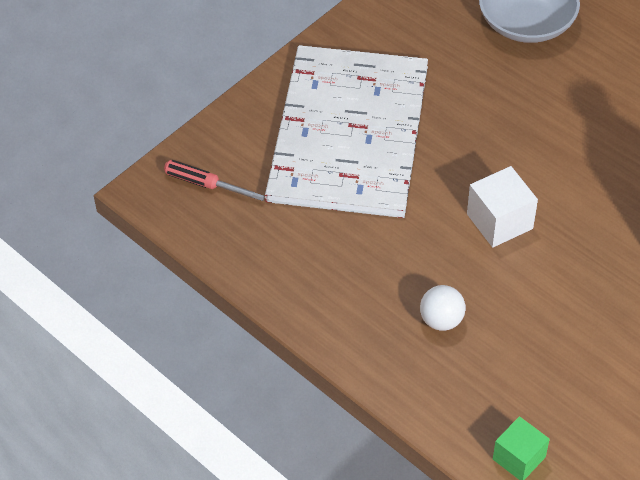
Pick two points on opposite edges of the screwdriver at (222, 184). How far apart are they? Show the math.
True size ≈ 10.0 cm
Endpoints: (165, 166), (263, 198)
Apparent size = √((263 - 165)² + (198 - 166)²) = 103 px
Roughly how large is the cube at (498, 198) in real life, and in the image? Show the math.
True size ≈ 6.3 cm
Endpoints: (488, 176), (516, 236)
Apparent size = √((516 - 488)² + (236 - 176)²) = 66 px
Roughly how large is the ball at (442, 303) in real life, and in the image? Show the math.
True size ≈ 3.9 cm
Endpoints: (442, 285), (442, 330)
Apparent size = 330 - 285 = 45 px
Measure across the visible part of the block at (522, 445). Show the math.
True size ≈ 4.1 cm
Endpoints: (505, 468), (535, 429)
Apparent size = √((535 - 505)² + (468 - 429)²) = 49 px
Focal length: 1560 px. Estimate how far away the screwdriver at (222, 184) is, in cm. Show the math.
Distance = focal length × true size / apparent size = 1560 × 10.0 / 103 = 151.5 cm
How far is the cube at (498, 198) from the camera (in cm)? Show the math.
Distance = focal length × true size / apparent size = 1560 × 6.3 / 66 = 148.9 cm
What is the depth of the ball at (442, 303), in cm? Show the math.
Distance = focal length × true size / apparent size = 1560 × 3.9 / 45 = 135.2 cm
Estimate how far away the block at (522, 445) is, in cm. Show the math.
Distance = focal length × true size / apparent size = 1560 × 4.1 / 49 = 130.5 cm
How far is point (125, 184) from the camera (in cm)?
148.3
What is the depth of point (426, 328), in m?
1.383
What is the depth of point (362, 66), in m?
1.553
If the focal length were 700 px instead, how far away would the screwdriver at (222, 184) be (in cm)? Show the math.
Distance = focal length × true size / apparent size = 700 × 10.0 / 103 = 68.0 cm
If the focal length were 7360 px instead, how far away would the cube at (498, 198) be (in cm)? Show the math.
Distance = focal length × true size / apparent size = 7360 × 6.3 / 66 = 702.5 cm
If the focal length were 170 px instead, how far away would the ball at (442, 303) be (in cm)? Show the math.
Distance = focal length × true size / apparent size = 170 × 3.9 / 45 = 14.7 cm
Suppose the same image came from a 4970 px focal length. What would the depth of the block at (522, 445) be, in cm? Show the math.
Distance = focal length × true size / apparent size = 4970 × 4.1 / 49 = 415.9 cm
